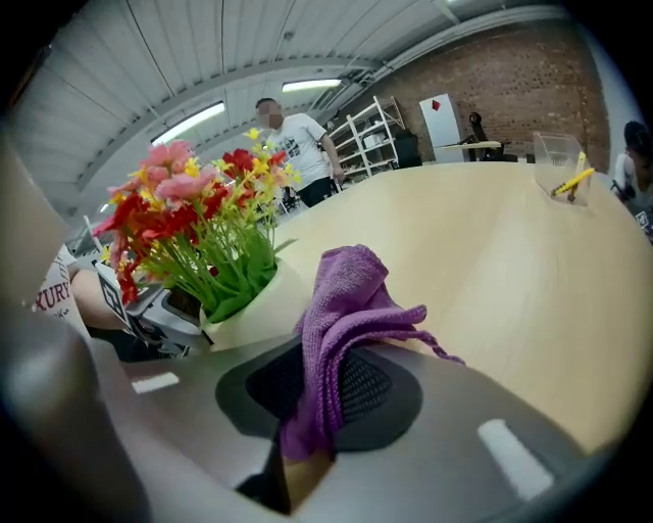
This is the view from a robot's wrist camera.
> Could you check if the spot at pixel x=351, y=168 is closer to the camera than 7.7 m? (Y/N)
Y
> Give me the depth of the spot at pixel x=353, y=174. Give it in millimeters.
4549
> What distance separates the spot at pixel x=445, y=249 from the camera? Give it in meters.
0.169
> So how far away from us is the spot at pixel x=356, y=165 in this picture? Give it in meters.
4.201
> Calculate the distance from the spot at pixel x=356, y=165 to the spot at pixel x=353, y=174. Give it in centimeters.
35.9
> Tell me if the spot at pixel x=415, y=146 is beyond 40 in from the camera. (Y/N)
Y
